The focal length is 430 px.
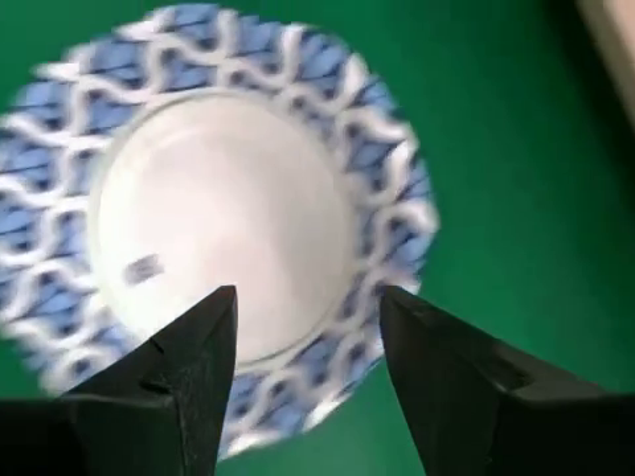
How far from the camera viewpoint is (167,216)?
19.2 centimetres

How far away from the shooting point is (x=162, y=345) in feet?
0.23

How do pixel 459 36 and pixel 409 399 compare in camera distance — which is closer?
pixel 409 399

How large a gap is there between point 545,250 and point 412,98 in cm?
9.1

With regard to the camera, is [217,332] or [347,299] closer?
[217,332]

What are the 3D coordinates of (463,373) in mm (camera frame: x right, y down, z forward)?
(24, 22, 73)

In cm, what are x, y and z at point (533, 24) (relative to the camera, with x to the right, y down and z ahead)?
(9.7, -9.6, 20.1)

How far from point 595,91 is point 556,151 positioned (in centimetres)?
3.1

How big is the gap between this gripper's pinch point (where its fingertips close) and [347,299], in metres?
0.07

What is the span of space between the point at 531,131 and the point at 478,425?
6.57 inches

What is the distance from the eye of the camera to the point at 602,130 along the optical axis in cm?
19.9

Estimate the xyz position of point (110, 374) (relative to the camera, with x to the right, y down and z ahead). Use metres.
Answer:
(-0.031, 0.020, 0.061)

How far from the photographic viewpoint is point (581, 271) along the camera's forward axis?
0.654ft

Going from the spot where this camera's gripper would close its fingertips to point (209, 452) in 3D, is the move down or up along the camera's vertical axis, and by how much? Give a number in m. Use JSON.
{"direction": "down", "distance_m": 0.021}

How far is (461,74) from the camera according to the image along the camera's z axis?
0.20 meters

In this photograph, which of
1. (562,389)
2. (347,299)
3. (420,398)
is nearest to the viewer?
(562,389)

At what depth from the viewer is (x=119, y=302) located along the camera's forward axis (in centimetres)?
18.7

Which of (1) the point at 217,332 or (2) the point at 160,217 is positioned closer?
(1) the point at 217,332

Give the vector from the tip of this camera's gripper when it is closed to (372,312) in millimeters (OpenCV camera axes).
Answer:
(19, 11, 63)

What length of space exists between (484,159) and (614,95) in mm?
61

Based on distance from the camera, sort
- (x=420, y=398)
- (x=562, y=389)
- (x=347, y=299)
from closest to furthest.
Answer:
1. (x=562, y=389)
2. (x=420, y=398)
3. (x=347, y=299)

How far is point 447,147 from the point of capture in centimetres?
20.2

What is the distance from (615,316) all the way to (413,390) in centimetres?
15.5

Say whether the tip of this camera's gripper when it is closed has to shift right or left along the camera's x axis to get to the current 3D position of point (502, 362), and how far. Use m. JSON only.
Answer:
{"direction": "right", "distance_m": 0.027}

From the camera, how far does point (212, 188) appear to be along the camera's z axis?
19.2 cm

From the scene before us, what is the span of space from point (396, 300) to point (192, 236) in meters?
0.12

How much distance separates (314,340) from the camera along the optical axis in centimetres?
18.7
